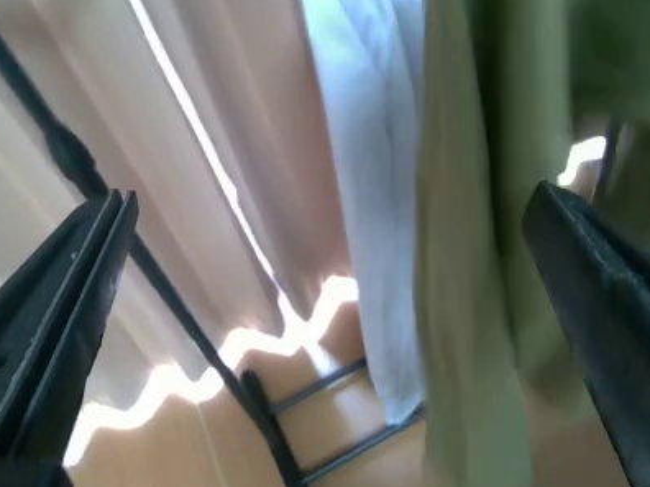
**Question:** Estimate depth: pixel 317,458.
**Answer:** approx. 41.3 inches

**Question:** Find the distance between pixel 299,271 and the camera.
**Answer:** approx. 43.6 inches

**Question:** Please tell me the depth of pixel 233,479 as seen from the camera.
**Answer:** approx. 41.6 inches

